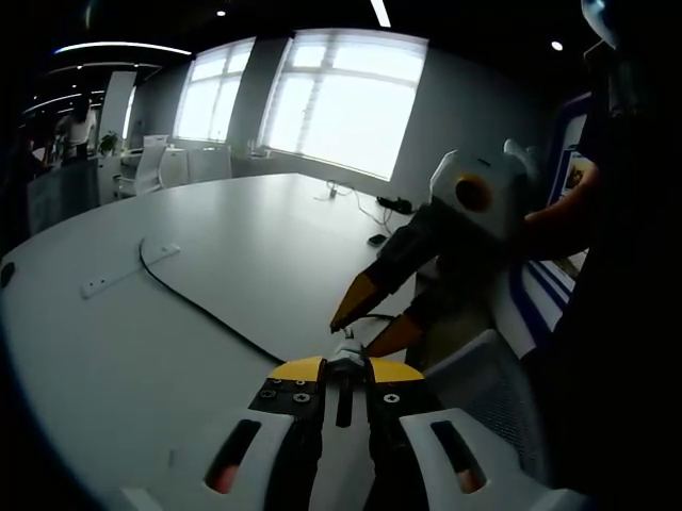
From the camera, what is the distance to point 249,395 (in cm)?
24.3

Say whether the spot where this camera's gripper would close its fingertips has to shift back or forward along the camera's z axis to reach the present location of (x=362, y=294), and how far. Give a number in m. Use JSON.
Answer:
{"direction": "forward", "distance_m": 0.051}

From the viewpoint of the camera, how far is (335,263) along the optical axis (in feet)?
2.105

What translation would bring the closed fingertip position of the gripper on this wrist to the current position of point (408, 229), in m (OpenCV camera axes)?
(0.051, -0.083, 0.069)

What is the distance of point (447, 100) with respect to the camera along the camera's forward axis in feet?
5.513

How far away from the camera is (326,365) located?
113mm

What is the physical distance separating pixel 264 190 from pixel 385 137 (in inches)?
61.51

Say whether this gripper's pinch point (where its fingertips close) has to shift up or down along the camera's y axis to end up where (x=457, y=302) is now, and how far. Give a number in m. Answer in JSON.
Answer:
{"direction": "up", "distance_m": 0.025}

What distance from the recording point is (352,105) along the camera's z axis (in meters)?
2.107

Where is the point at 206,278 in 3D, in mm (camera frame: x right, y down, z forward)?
(-299, 44, 420)

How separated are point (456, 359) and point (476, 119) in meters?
2.334

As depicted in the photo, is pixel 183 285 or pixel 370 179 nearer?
pixel 183 285

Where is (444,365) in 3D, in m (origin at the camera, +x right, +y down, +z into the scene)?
(0.152, 0.164, 0.291)

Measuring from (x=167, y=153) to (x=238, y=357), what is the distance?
352.8 centimetres

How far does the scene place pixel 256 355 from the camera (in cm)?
30.7

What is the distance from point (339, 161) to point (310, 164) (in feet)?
1.113

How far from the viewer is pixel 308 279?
534 millimetres

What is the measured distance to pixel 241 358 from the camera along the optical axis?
0.955 feet

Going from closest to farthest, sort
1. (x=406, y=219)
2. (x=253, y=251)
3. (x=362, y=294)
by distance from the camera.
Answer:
(x=362, y=294) < (x=253, y=251) < (x=406, y=219)

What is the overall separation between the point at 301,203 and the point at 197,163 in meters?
1.066

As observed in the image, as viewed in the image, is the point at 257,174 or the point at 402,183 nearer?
the point at 402,183

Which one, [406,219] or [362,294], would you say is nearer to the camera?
[362,294]

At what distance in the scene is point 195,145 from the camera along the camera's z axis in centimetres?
293.3

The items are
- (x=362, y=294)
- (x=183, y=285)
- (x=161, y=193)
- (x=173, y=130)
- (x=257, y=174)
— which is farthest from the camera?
(x=173, y=130)

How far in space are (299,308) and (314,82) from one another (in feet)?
9.253

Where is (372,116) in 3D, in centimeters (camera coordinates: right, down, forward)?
(29.8, -153.3, 208.4)

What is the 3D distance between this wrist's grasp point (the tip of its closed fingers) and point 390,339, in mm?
43
